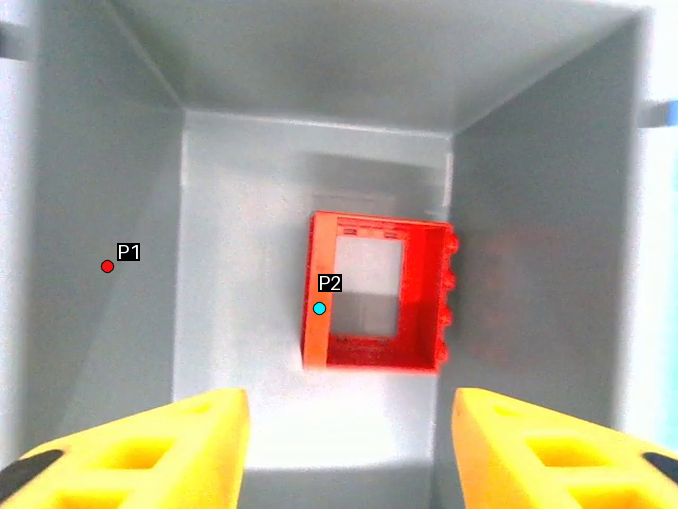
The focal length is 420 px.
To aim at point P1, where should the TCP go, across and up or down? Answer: Shift it 7cm left and 2cm up.
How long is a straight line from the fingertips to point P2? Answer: 8cm away.
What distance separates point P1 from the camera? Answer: Approximately 12cm.
